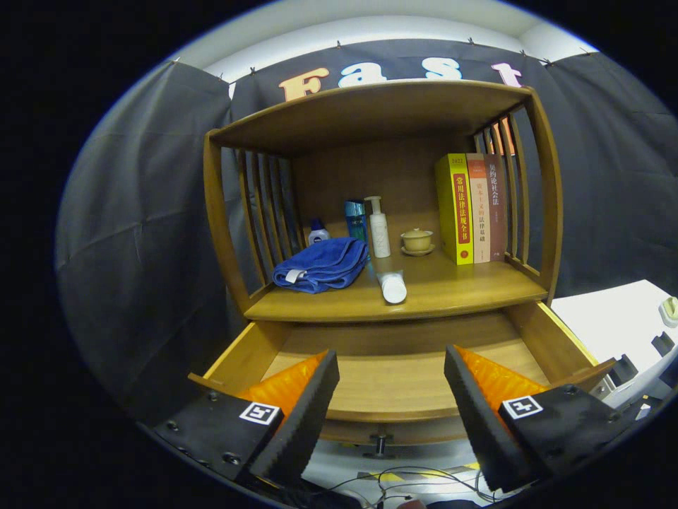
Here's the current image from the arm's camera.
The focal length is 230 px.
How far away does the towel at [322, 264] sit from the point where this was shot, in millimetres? 464
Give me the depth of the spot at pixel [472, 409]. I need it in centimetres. 6.5
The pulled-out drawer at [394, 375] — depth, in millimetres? 345
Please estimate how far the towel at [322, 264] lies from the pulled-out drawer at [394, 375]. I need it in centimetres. 28.2
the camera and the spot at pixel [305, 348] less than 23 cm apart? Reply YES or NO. NO
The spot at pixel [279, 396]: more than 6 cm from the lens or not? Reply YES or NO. YES
